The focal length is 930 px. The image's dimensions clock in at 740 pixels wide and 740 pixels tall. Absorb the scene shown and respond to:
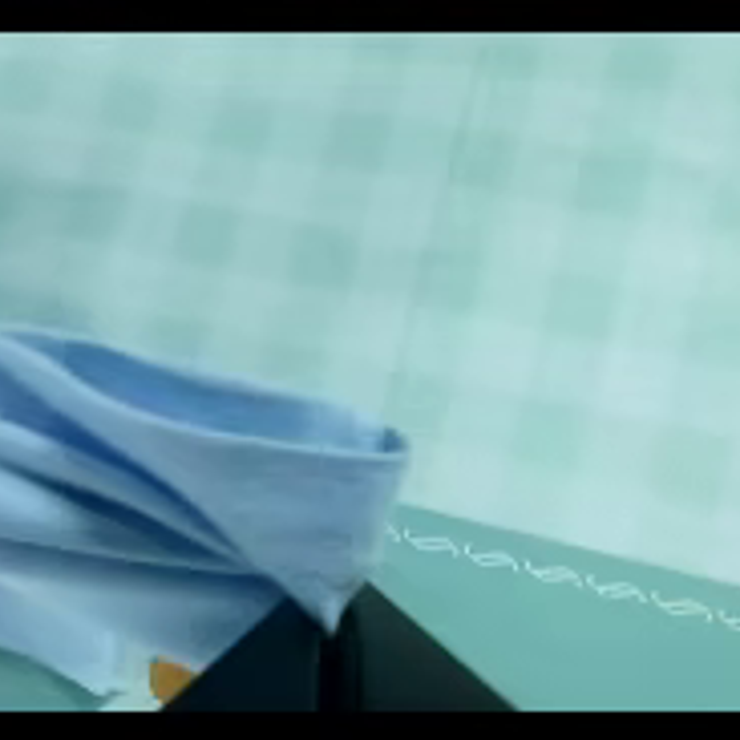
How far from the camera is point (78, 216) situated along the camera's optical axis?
0.61 m

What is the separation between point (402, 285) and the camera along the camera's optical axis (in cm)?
56.9

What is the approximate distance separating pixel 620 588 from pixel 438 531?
0.345 ft

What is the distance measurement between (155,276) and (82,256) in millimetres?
53

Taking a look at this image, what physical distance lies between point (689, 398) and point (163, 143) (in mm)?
363

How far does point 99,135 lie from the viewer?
61.7cm

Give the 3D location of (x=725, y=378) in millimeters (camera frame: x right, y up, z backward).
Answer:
(199, -5, -530)

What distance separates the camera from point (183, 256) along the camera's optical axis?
594mm

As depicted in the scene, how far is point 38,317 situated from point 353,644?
493mm

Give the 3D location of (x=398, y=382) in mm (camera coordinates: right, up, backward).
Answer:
(17, -7, -560)

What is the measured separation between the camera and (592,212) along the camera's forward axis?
1.839 feet

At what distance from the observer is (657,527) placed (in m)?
0.52

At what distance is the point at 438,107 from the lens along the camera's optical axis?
0.59 meters

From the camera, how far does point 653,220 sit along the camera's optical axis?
55.5cm

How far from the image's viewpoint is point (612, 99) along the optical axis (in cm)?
57.5

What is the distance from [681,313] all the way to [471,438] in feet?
0.46

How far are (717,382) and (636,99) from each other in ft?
0.58

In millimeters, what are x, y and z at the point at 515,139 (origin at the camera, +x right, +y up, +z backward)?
(88, 140, -577)
